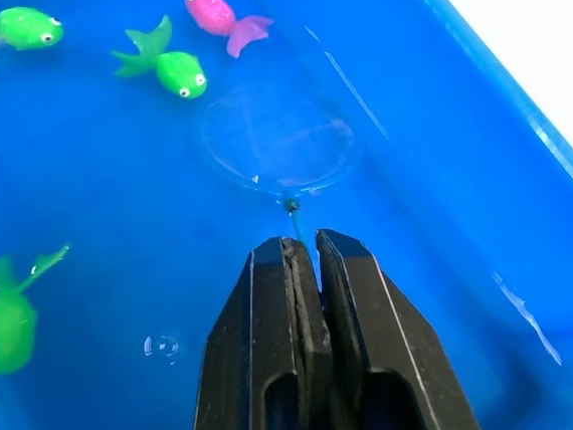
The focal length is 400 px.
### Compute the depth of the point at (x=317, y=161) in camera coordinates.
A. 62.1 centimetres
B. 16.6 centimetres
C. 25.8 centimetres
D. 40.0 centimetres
B

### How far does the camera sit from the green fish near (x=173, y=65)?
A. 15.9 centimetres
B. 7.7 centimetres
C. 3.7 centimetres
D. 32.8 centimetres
A

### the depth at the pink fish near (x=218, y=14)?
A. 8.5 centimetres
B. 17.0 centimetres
B

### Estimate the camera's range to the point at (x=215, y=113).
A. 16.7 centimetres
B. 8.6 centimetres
A

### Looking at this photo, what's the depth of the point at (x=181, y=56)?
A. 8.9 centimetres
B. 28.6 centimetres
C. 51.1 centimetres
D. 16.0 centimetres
D

